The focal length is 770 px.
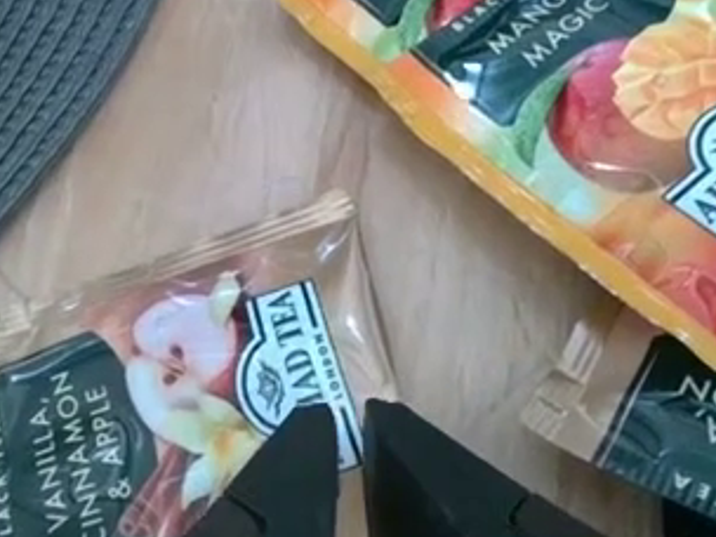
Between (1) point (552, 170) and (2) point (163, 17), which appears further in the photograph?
(2) point (163, 17)

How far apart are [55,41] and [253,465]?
0.12 metres

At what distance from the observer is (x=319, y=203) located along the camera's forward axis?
0.471 ft

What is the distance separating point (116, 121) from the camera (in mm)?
153

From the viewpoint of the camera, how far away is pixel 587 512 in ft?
0.41

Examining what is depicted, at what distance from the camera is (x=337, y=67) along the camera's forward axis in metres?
0.16

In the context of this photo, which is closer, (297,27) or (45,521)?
(45,521)

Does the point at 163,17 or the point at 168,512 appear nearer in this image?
the point at 168,512

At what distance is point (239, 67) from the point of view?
0.16m

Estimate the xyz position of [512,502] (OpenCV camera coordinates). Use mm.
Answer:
(15, 23, 75)

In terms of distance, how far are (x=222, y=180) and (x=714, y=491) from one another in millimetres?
97

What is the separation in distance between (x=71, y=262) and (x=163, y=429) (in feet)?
0.13

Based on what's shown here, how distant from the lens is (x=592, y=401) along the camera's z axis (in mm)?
120

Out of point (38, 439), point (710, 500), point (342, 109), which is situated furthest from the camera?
point (342, 109)

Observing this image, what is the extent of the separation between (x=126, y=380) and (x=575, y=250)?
0.261 ft

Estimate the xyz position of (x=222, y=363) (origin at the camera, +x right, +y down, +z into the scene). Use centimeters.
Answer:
(-2.4, 1.7, 13.2)

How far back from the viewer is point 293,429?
94 mm

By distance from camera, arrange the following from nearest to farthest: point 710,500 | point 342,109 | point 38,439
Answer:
point 710,500 < point 38,439 < point 342,109

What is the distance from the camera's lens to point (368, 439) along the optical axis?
0.10 meters

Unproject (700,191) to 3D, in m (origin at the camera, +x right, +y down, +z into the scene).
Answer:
(0.053, -0.012, 0.127)

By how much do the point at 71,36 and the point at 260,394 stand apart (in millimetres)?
91

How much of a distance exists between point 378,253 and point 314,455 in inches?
2.42

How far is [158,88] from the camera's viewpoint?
155mm
